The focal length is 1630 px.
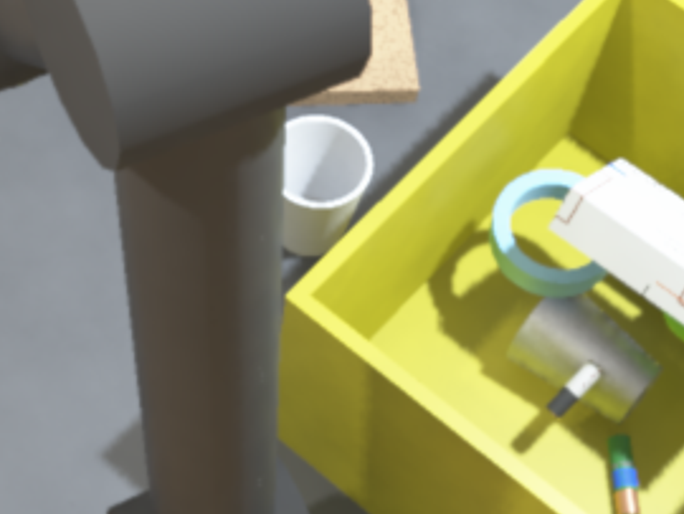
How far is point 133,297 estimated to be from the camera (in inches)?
31.49

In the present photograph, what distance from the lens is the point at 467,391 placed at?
4.243ft

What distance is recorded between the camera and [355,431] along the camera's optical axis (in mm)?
1148

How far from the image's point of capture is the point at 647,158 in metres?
1.378

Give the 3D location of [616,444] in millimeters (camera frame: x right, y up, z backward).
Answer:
(213, -145, -1264)

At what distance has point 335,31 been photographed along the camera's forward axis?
0.635m

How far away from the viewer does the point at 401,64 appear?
1.422 metres

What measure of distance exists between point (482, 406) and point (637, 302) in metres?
0.166

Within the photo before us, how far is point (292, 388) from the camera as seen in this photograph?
1.173 meters

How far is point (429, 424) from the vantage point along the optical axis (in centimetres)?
105.7

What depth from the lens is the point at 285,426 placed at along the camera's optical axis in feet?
4.049

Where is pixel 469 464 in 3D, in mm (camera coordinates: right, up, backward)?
(83, -135, -1057)

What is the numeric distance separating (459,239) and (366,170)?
0.113 m

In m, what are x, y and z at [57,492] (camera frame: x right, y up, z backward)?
(-0.215, -0.177, -1.222)
